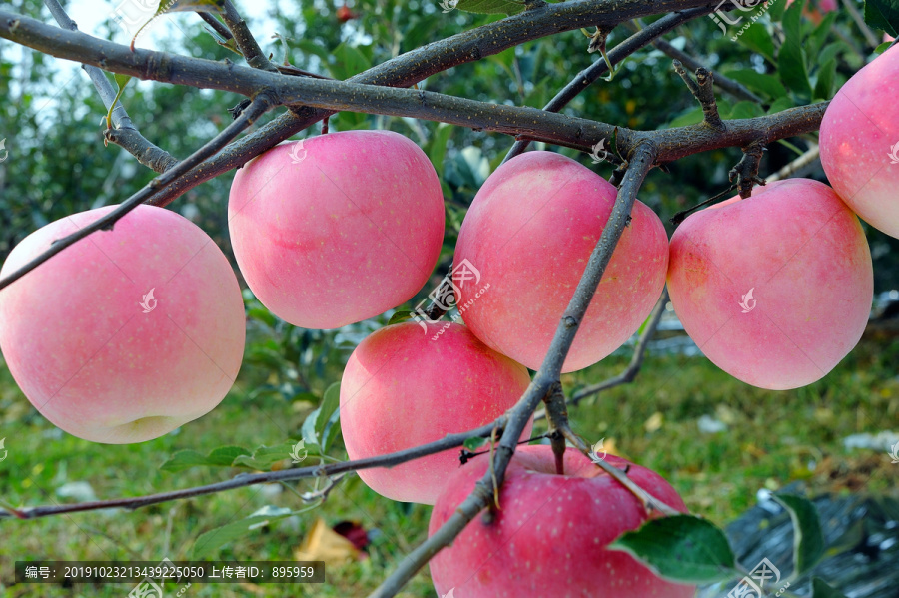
Of the two, the tree branch @ (612, 58) and the yellow leaf on grass @ (326, 546), which one is farther back? Answer in a sentence. Answer: My answer is the yellow leaf on grass.
need width of the yellow leaf on grass @ (326, 546)
In millimeters, please. Tell me briefly. Answer: The yellow leaf on grass @ (326, 546): about 45 millimetres.
Grasp planning: width of the branch node @ (702, 94) (millimeters)? Answer in a sentence. Answer: It's about 9 millimetres across.
Does the pink apple @ (552, 260) surpass 40 millimetres in width? Write 1 for yes and 0 for no. Answer: 1
